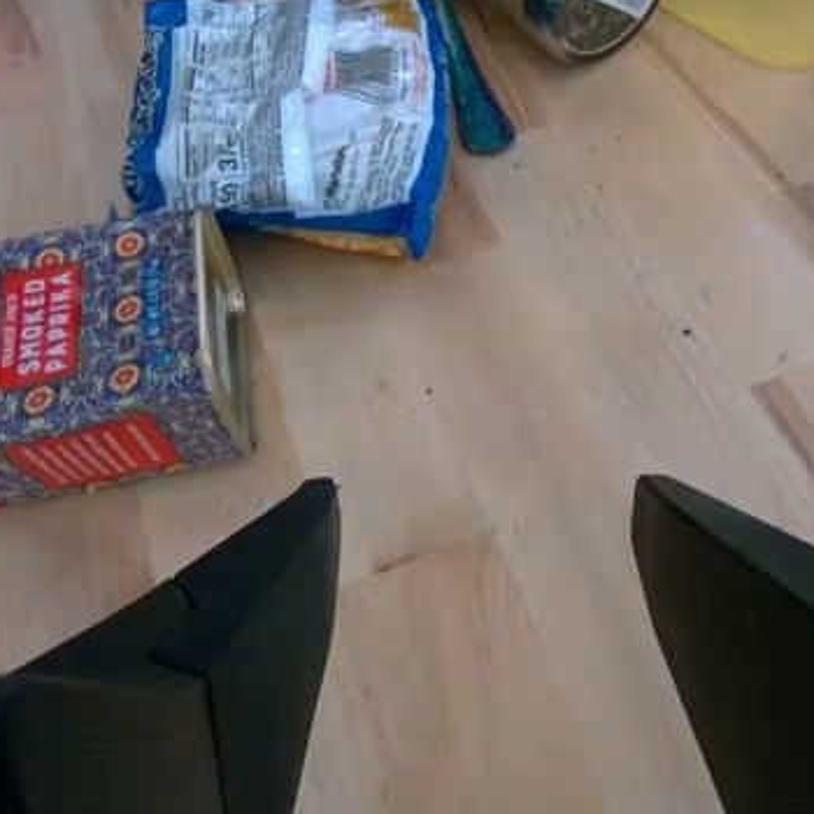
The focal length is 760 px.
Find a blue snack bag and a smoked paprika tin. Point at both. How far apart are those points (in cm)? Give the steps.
Blue snack bag: at (301, 105), depth ≈ 24.4 cm
Smoked paprika tin: at (73, 359), depth ≈ 19.0 cm
Offset in the image plane ≈ 9.7 cm
Depth offset = 24.4 − 19.0 = 5.4 cm
Straight-line distance = √(offset in the image plane² + depth offset²) = √(9.7² + 5.4²) = 11.1 cm
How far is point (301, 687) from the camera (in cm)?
8.6
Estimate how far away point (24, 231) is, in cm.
27.2
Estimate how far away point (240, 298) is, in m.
0.245
